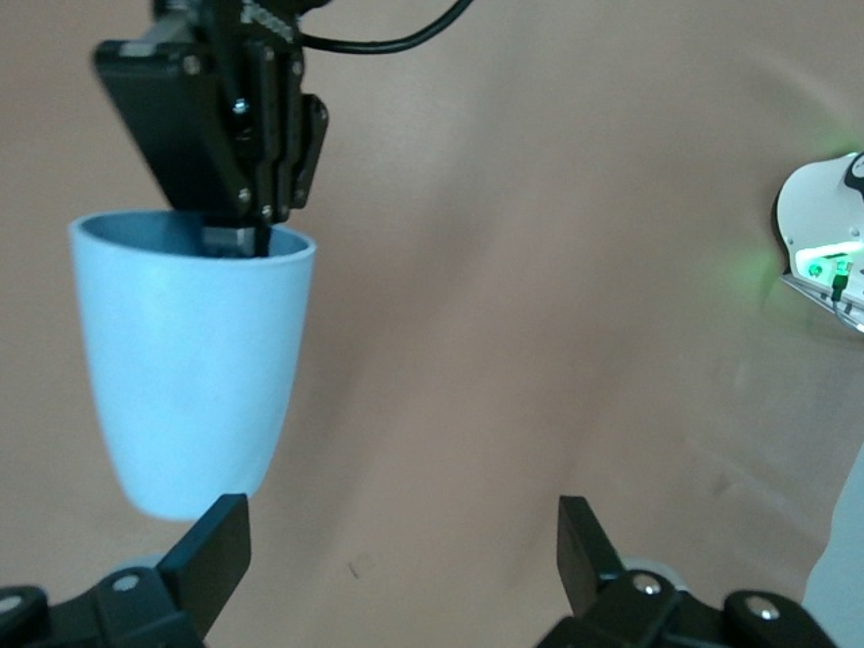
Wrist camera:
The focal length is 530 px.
In real life, the light-blue cup is about 15.3 centimetres long.
The light-blue cup is at a depth of 23.0 centimetres.
